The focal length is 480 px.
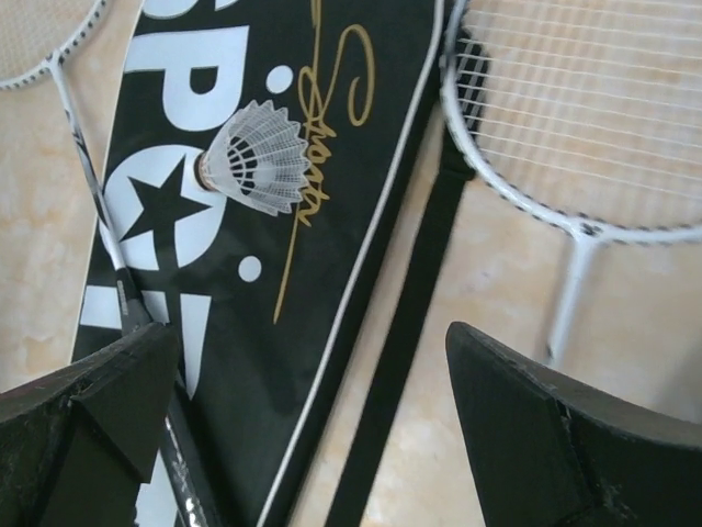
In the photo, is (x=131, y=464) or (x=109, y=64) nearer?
(x=131, y=464)

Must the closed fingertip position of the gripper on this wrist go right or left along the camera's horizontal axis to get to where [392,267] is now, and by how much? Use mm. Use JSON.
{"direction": "right", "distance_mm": 37}

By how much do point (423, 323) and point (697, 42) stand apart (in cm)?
20.7

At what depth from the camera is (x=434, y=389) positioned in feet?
0.859

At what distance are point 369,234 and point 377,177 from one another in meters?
0.034

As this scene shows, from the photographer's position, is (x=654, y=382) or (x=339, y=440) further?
(x=339, y=440)

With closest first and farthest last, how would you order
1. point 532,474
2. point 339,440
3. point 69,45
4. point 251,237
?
point 532,474 < point 339,440 < point 251,237 < point 69,45

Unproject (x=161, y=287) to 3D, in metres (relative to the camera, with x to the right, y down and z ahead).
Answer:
(-0.127, 0.016, 0.311)

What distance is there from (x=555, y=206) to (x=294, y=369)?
170 mm

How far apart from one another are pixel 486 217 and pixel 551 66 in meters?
0.096

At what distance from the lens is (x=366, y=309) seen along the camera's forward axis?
278mm

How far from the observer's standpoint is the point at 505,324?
0.259 m

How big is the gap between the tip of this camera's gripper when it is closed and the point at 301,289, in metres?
0.135

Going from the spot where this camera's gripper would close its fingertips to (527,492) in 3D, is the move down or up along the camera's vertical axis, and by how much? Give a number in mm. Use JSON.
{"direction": "down", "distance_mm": 24}

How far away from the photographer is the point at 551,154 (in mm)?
270

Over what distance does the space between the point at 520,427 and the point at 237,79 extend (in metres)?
0.300

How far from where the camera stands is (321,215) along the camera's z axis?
285 mm

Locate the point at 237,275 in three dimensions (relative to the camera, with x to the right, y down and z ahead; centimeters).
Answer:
(-7.3, 0.7, 29.8)

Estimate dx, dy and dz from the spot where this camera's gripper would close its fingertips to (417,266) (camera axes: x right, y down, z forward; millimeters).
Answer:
(51, -20, 129)

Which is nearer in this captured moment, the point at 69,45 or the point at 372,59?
the point at 372,59

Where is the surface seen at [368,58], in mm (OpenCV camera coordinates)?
(10, -125, 291)

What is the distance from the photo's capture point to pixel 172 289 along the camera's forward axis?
308 millimetres

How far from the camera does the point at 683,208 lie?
0.247 metres

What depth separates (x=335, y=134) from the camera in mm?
292

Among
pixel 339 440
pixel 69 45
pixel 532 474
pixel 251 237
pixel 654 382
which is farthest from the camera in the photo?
pixel 69 45

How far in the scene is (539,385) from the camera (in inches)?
3.74

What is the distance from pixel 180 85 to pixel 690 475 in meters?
0.358
